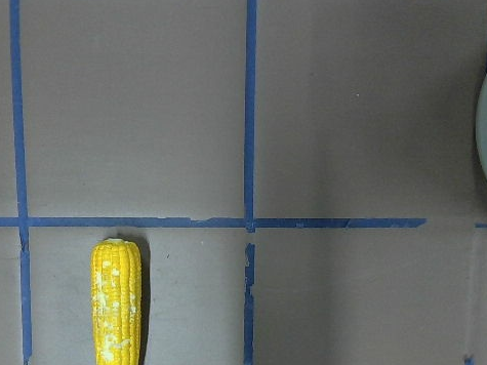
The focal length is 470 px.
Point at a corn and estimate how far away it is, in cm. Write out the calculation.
Location: (115, 257)
Opposite edges: (92, 327), (139, 326)
Span in pixels = sqrt((139 - 92)^2 + (327 - 326)^2) = 47 px
Real span ≈ 4.7 cm
Distance = focal length * real span / span in pixels = 470 * 4.7 / 47 = 47.0 cm
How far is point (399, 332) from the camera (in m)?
0.506
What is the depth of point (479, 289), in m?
0.500
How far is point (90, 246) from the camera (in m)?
0.500
